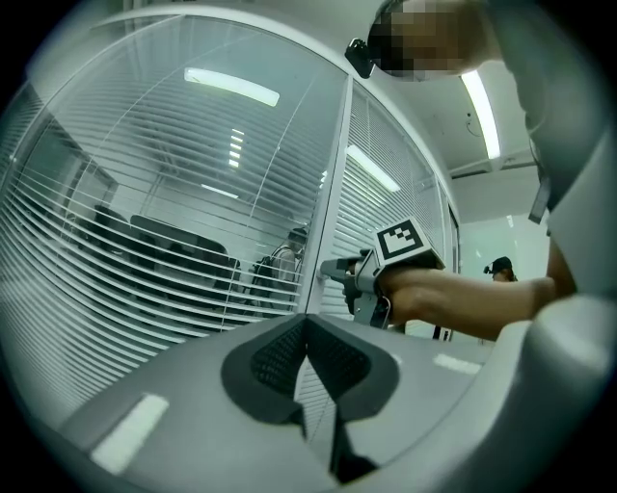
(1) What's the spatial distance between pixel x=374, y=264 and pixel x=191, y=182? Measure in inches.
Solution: 13.8 inches
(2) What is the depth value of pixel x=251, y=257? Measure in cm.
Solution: 28.2 centimeters
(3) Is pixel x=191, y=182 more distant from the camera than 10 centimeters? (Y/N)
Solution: Y
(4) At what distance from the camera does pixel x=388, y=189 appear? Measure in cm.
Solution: 57.2 centimeters
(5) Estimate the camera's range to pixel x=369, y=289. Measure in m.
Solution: 0.175 meters
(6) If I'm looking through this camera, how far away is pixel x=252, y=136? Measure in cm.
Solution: 29.6 centimeters
